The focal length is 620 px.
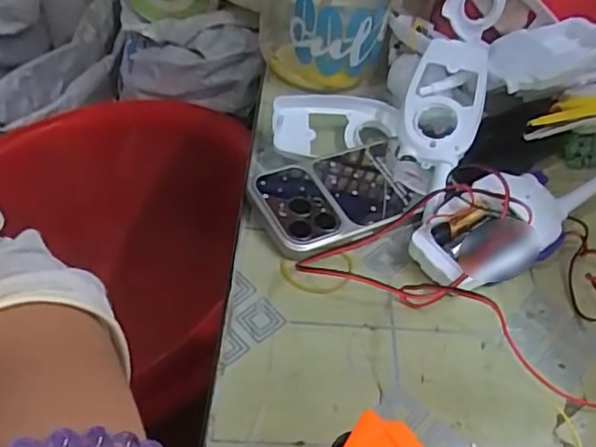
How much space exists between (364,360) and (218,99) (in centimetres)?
46.9

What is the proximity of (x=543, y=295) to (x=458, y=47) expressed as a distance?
20.6 cm

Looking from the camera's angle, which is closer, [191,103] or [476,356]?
[476,356]

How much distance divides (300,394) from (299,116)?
0.247 metres

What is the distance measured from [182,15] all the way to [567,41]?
0.438 meters

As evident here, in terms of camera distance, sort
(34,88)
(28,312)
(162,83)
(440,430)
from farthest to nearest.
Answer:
(34,88) > (162,83) > (440,430) > (28,312)

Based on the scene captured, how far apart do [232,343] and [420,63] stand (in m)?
0.268

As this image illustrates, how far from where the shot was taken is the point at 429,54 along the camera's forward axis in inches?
18.98

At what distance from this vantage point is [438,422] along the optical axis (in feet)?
1.034

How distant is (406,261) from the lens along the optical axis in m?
0.410

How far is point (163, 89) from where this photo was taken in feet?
2.551

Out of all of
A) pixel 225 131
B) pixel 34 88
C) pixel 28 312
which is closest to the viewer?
pixel 28 312

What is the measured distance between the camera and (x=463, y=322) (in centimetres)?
37.2

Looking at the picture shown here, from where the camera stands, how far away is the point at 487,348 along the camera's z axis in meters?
0.357

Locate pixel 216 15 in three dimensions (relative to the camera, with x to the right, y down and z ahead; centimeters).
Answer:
(-8.9, -22.9, 72.4)

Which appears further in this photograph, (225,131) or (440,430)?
(225,131)

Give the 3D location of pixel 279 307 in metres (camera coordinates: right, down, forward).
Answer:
(-0.011, 0.052, 0.375)

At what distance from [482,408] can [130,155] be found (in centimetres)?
55.7

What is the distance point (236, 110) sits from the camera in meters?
0.747

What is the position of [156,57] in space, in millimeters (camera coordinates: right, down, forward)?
(-166, -194, 769)

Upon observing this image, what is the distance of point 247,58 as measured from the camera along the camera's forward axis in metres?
0.708

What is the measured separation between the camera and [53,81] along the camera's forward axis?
3.314ft
